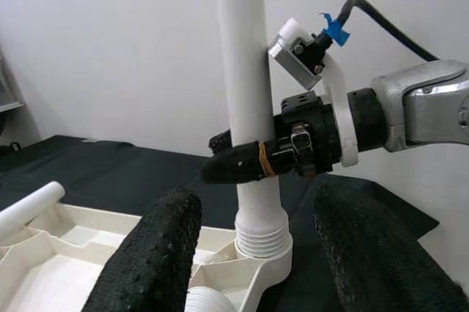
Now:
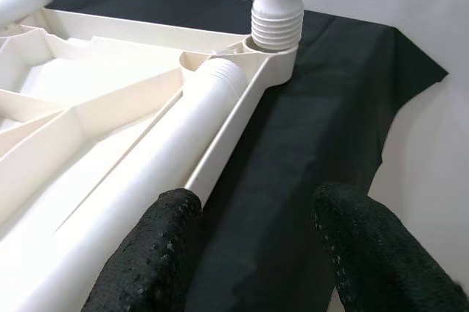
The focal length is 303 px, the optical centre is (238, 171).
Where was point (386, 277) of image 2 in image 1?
on the gripper
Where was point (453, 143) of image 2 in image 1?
hidden
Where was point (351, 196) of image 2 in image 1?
on the gripper
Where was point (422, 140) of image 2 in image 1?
hidden
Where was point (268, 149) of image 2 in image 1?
out of view
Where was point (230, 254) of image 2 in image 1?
out of view
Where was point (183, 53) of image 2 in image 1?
hidden
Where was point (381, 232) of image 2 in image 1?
on the gripper
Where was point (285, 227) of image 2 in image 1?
out of view
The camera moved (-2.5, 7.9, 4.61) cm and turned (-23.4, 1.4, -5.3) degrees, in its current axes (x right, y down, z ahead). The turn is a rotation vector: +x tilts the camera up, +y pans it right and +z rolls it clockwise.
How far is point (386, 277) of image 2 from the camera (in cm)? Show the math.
In image 1: it moves with the camera, so can't triangulate
Depth by eye: about 6.2 cm
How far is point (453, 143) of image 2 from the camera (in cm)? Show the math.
In image 1: hidden, so can't triangulate
Depth by eye: about 47.7 cm
